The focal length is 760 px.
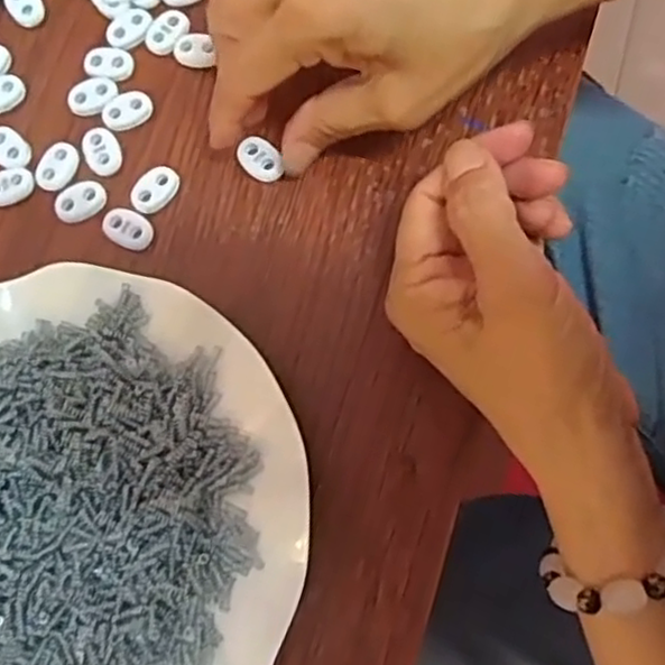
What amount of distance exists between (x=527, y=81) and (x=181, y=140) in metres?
0.16

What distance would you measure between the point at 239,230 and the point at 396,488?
12.6cm

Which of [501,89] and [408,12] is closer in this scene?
[408,12]

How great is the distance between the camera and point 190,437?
289 mm

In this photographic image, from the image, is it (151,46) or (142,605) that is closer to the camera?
(142,605)

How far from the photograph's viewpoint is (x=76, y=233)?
0.33 m

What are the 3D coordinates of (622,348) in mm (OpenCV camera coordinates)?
(170, 8, 443)

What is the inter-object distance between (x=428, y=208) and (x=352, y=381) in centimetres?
7.8

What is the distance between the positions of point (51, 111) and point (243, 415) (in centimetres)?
17.0

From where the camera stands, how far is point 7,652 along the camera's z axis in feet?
0.91

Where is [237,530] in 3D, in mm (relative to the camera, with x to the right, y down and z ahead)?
(-35, 72, 281)

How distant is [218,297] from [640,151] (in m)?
0.27

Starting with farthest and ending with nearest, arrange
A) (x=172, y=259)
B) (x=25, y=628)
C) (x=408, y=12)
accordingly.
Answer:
(x=172, y=259) > (x=25, y=628) > (x=408, y=12)

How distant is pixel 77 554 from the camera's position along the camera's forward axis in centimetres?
28.3

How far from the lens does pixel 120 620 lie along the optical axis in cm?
27.8

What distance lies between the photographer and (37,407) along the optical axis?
0.29 m

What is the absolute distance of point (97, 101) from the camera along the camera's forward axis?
0.33 meters

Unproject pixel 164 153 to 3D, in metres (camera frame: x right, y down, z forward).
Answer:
(-0.075, -0.080, 0.332)

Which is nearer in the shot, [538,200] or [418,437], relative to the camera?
[538,200]

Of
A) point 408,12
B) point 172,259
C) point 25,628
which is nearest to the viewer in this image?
point 408,12

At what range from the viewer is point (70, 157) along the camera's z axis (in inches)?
12.97

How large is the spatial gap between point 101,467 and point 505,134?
193 mm

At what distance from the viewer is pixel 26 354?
0.30m
